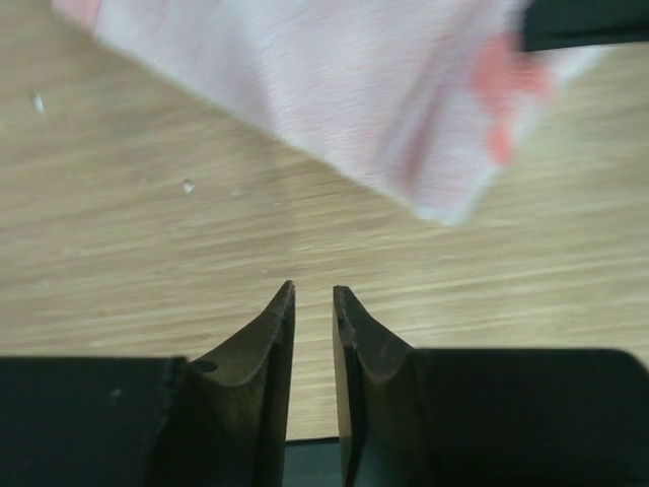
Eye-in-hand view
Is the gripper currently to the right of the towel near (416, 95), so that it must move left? no
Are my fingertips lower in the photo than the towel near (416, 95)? Yes.
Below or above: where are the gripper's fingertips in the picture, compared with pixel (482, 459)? In the picture, the gripper's fingertips are above pixel (482, 459).
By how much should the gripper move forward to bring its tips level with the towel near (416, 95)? Around 2.4 in to go.
